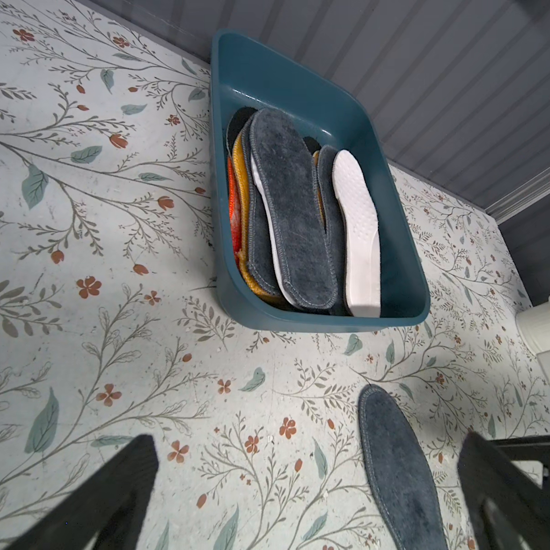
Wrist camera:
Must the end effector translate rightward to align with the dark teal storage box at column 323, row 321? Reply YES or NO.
YES.
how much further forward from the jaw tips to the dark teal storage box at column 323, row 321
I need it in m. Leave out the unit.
0.15
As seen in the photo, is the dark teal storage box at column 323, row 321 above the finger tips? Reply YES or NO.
YES.
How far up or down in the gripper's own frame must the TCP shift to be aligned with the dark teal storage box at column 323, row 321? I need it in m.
0.06 down
